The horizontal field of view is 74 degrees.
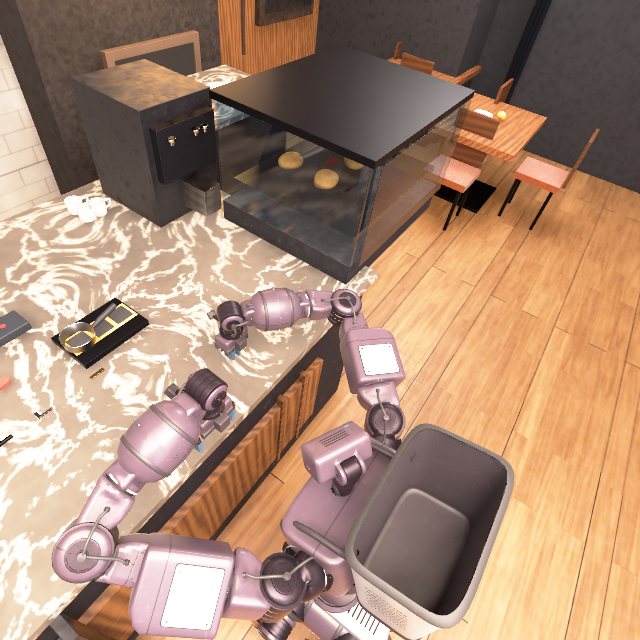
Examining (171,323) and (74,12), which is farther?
(74,12)

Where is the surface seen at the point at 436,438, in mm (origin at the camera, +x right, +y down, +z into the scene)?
(256, 260, 938)

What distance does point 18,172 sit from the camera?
317.8 centimetres

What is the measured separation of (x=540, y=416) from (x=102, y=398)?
8.235 feet

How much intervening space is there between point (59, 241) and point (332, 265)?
1.16 meters

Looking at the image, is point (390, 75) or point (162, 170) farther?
point (390, 75)

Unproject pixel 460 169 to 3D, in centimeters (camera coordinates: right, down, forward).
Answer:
(124.4, -133.2, 378.2)

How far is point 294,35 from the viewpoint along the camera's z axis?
492.0cm

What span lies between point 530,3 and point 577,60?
77.8 centimetres

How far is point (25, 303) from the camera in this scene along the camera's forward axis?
5.156 ft

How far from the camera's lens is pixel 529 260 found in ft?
12.48

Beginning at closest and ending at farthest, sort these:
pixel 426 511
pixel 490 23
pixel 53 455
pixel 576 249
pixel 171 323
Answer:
pixel 426 511, pixel 53 455, pixel 171 323, pixel 576 249, pixel 490 23

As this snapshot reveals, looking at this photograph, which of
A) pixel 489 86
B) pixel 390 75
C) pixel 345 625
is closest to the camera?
pixel 345 625

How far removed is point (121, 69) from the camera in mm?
1804

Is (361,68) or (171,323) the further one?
(361,68)

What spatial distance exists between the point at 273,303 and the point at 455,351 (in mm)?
2092

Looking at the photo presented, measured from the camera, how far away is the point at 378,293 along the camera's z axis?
3293 millimetres

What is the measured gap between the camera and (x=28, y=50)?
261.5 centimetres

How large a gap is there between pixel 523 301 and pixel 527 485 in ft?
5.14

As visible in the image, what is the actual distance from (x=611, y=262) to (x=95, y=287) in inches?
166.76

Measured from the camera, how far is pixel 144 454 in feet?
2.57

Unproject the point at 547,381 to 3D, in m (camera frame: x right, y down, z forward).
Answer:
(1.545, 0.418, 2.901)

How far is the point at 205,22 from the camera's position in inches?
137.32
